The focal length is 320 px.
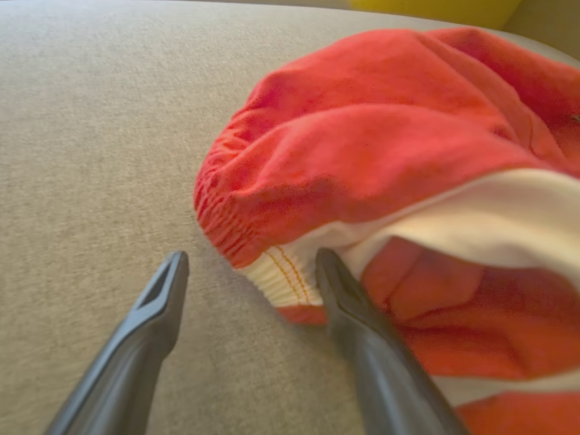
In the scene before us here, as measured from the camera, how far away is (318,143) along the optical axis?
0.088m

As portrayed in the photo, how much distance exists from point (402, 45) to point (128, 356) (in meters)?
0.123

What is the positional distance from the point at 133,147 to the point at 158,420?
11.2cm

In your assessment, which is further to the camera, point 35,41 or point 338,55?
point 35,41

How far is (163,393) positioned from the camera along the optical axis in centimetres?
9.0

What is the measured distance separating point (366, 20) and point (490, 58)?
242mm

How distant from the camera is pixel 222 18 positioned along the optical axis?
10.46 inches

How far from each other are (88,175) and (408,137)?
12.0cm

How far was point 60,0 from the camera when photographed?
0.231 metres

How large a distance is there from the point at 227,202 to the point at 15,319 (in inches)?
2.97

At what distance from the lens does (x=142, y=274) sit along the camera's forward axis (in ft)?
0.354

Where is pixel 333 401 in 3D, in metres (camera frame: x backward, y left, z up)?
(-0.105, -0.014, -0.061)

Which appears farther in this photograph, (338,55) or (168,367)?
(338,55)

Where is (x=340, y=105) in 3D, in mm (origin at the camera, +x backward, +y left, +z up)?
(-110, -16, 37)

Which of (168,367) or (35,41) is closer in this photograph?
(168,367)

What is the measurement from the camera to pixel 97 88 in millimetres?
162

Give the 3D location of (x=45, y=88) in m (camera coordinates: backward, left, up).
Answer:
(-0.152, 0.125, 0.067)

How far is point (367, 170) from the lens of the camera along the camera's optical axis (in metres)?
0.084

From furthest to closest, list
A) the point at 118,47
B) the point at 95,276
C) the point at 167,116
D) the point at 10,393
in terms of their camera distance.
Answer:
1. the point at 118,47
2. the point at 167,116
3. the point at 95,276
4. the point at 10,393

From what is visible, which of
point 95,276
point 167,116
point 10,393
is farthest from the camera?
point 167,116

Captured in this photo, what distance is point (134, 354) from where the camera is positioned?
0.211 ft

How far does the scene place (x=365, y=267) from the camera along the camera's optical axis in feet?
0.319

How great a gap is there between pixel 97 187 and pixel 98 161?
0.015 metres
